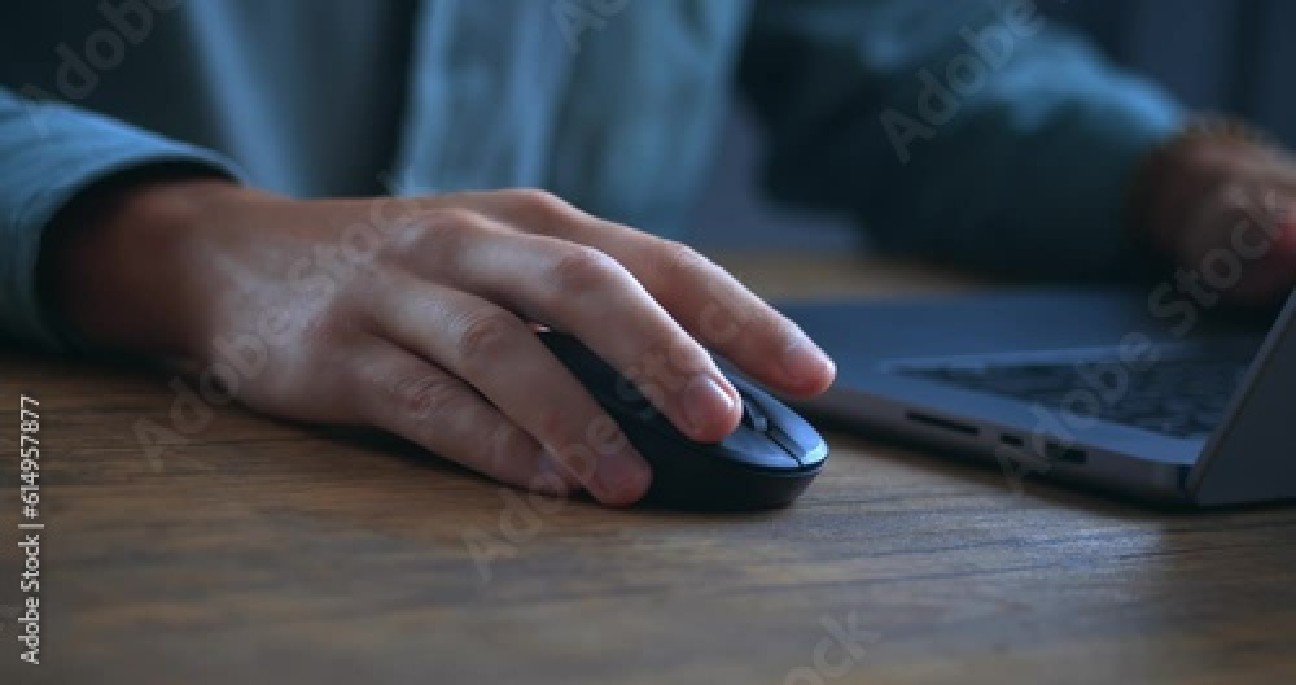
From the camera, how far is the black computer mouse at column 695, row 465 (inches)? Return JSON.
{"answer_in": 24.7}
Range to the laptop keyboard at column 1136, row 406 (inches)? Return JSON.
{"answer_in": 28.5}
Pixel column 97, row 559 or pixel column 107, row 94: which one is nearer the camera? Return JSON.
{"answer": "pixel column 97, row 559"}
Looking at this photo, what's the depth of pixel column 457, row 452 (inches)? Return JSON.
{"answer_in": 25.7}
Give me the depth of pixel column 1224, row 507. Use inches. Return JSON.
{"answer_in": 26.0}
